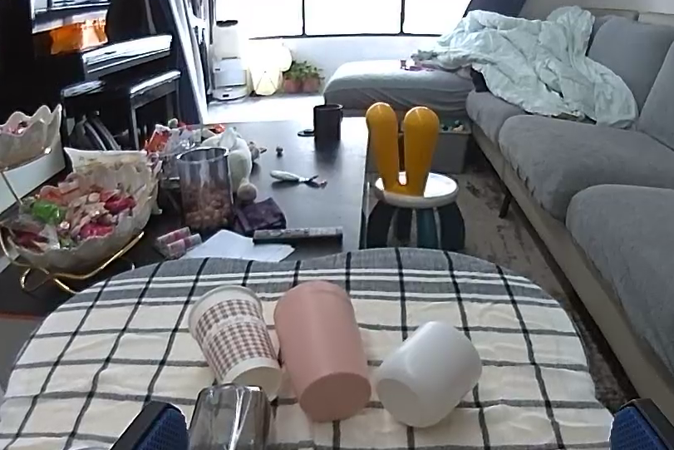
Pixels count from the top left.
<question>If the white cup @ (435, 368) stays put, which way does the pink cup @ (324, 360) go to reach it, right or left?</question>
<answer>right</answer>
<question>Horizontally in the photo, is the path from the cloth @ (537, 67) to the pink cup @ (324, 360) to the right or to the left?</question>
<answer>left</answer>
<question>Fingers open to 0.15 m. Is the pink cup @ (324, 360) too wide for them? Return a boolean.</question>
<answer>false</answer>
